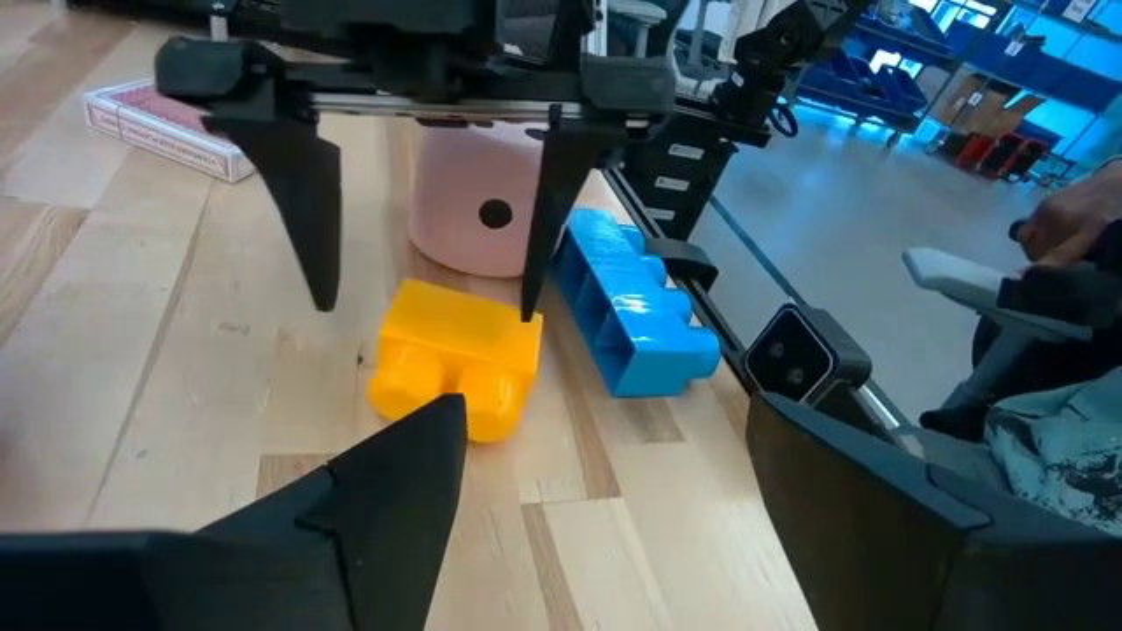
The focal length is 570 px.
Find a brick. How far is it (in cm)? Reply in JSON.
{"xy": [456, 358], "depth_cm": 22.4}
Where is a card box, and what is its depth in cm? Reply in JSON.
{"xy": [169, 128], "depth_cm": 30.9}
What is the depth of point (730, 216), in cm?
271.7
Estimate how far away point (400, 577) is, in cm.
7.4
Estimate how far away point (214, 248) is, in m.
0.272
